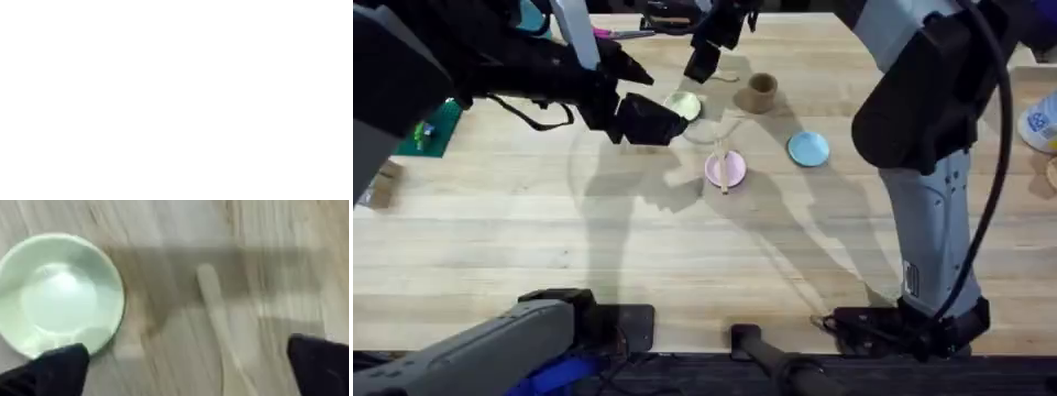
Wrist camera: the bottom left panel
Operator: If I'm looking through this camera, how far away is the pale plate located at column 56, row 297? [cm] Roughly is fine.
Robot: approx. 28 cm
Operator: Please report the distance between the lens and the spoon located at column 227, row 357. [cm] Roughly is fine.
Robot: approx. 30 cm
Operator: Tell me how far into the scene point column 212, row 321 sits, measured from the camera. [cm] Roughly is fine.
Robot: approx. 29 cm
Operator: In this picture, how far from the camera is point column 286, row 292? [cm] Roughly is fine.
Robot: approx. 30 cm
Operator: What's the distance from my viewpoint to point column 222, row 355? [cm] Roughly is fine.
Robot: approx. 30 cm
